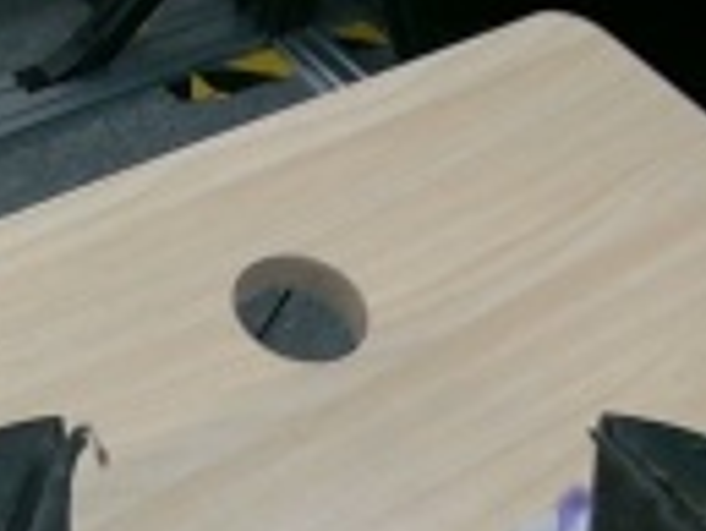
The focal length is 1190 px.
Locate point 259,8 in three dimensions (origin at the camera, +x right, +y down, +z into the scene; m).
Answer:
(-0.121, -0.317, 1.538)

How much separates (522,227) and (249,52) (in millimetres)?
1097

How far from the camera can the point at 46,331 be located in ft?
1.26

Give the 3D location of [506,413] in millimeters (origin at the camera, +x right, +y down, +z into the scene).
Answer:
(52, 52, 415)

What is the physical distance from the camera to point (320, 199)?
18.21 inches

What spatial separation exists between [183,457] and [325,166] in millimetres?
154

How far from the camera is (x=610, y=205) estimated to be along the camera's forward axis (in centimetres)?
50.9

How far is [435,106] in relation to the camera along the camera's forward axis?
0.52 metres

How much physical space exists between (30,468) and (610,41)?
1.753ft

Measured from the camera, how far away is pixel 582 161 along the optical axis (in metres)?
0.52

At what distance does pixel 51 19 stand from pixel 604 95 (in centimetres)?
108.2

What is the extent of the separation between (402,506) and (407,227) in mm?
127

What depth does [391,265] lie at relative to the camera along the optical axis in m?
0.45

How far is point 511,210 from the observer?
488mm

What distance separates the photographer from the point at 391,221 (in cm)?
46.6

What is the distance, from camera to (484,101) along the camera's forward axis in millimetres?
534

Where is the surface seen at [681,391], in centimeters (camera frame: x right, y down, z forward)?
(11.9, 4.7, 44.7)
